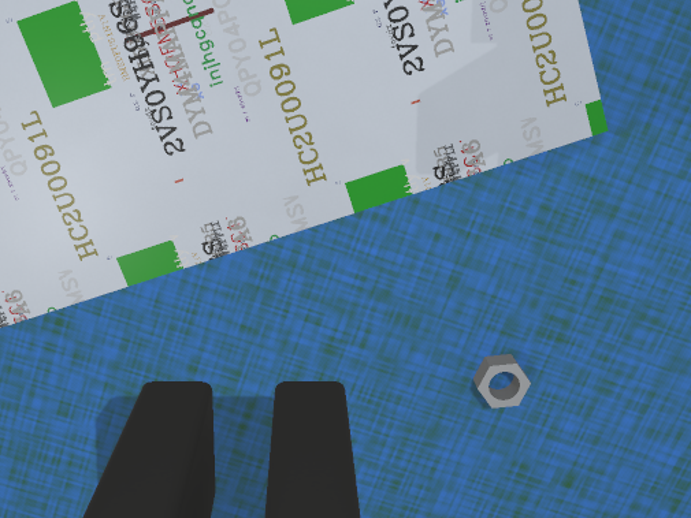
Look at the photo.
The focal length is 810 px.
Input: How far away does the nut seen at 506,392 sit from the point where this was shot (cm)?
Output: Depth: 28.7 centimeters.
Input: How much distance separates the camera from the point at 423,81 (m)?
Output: About 0.258 meters.
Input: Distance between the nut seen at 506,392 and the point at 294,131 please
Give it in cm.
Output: Straight line: 11.8 centimeters.
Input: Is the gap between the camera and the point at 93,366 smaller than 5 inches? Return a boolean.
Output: false
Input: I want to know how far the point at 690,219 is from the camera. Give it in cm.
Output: 27.6 centimeters, roughly.
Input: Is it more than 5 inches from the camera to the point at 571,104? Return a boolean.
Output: true
